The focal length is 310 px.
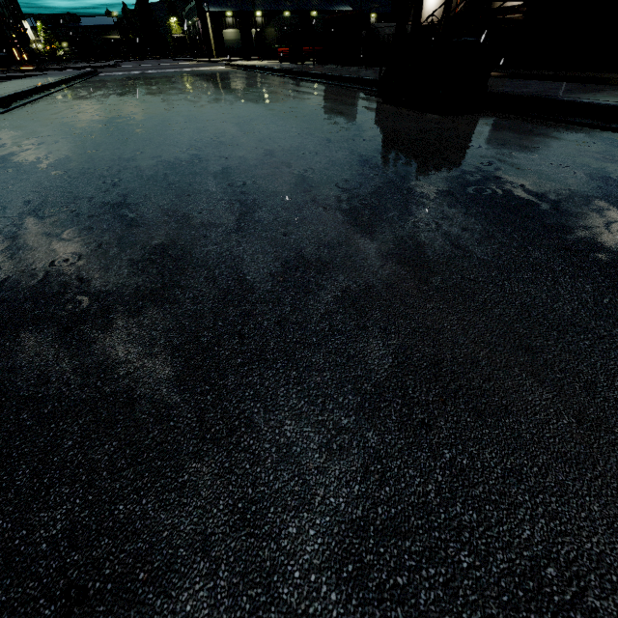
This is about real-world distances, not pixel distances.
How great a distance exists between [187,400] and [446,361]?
3.88ft

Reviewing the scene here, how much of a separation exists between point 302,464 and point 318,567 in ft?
0.95

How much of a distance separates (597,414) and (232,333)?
163 centimetres

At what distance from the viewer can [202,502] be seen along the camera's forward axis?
1.03 metres

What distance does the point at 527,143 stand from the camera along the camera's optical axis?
174 inches

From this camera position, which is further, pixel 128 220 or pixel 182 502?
pixel 128 220

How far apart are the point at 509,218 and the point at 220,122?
620cm

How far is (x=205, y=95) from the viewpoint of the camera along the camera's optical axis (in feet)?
35.2

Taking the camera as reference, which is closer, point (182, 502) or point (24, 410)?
point (182, 502)

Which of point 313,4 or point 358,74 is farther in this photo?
point 313,4

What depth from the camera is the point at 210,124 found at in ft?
21.0

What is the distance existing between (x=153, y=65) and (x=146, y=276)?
55.5 meters

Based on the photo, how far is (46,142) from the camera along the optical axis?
5527mm

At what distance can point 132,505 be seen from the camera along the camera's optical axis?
40.5 inches

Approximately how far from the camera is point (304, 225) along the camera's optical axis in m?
2.61

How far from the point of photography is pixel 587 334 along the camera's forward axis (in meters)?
1.55

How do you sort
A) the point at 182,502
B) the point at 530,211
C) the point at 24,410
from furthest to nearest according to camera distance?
the point at 530,211, the point at 24,410, the point at 182,502

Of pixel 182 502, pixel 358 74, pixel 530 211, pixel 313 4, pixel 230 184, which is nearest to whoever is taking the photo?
pixel 182 502

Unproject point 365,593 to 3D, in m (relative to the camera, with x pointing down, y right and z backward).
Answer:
(0.78, 0.15, -0.85)

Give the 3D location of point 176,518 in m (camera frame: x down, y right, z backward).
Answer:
(0.67, -0.43, -1.00)

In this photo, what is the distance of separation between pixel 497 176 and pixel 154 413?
12.9 ft

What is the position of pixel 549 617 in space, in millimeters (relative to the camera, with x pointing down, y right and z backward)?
(798, 623, -799)

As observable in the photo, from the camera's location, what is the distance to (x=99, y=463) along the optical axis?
3.74 ft
